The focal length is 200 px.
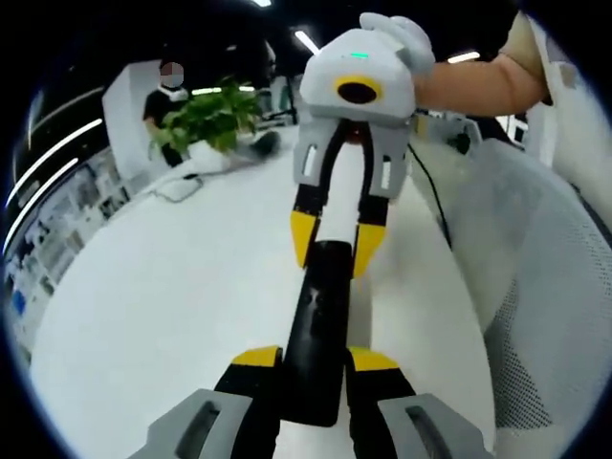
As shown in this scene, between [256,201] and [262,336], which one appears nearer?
[262,336]

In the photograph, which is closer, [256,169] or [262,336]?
[262,336]

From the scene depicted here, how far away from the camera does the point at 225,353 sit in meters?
0.16

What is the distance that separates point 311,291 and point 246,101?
0.61 meters

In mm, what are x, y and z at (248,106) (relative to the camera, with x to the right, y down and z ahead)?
(-209, -429, 483)

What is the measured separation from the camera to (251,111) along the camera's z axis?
0.51 m

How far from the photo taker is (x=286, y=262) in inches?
9.64

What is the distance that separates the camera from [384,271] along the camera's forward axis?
0.22 metres

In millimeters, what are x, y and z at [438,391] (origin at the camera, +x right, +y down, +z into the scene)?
(100, 118, 111)

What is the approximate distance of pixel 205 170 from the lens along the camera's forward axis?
0.61 metres

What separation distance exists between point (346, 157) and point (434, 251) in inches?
16.22

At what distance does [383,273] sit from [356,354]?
0.439 ft

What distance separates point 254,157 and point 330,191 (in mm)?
346

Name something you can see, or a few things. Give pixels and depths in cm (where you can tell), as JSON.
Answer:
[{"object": "seated person", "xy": [164, 107]}, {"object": "long black remote control", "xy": [316, 330], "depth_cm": 11.5}]

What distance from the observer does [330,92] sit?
0.10 metres

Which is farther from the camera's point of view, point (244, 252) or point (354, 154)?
point (354, 154)

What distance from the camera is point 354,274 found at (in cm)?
15.9

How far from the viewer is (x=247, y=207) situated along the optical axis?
36.5 centimetres
